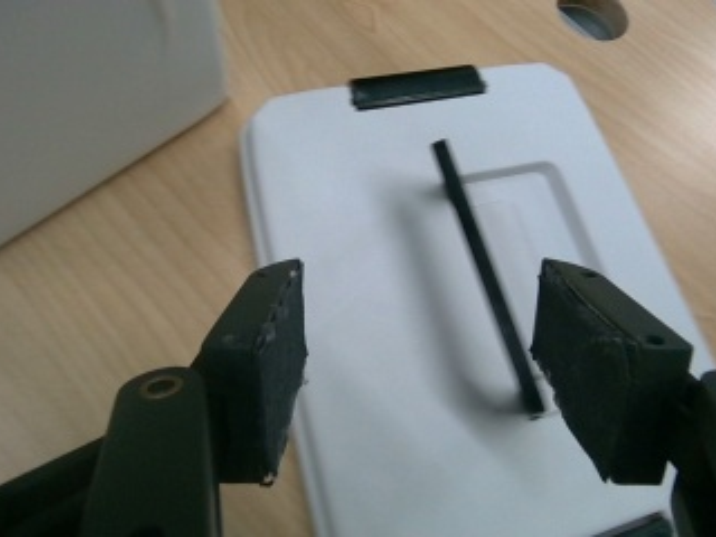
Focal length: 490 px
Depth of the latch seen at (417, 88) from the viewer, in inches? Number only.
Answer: 9.4
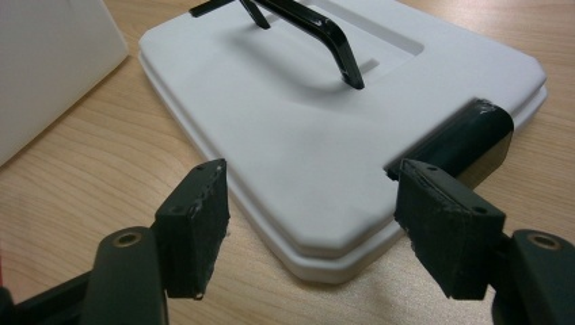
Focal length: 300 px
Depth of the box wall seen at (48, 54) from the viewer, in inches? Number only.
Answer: 7.8
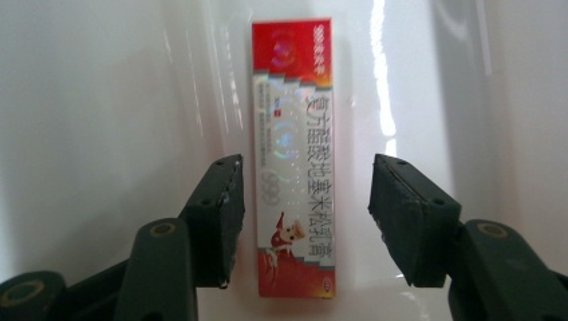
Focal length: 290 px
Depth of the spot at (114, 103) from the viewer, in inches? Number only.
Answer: 7.1
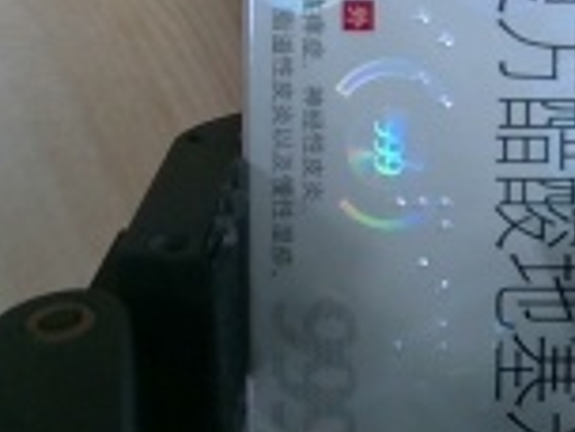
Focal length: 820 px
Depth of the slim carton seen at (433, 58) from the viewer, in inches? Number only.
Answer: 3.2
